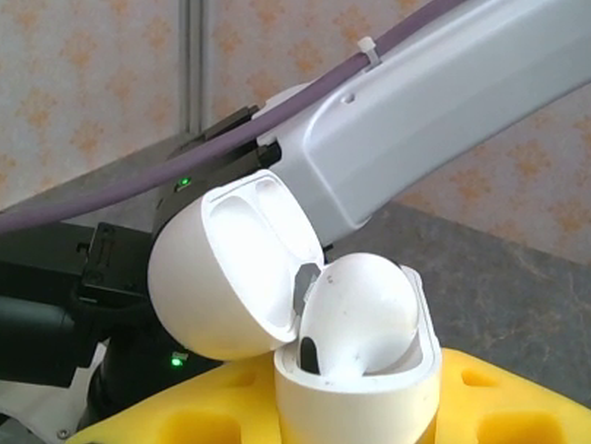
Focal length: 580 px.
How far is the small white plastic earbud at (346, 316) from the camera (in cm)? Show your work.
Real size ~ 1.6 cm
Opposite edges: (302, 316), (418, 316)
Size in pixels = 418 - 302 = 116 px
Depth = focal length * real size / size in pixels = 580 * 1.6 / 116 = 8.0 cm
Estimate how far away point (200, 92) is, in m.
0.954
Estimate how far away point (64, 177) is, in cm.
78.9
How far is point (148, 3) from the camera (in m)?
0.837
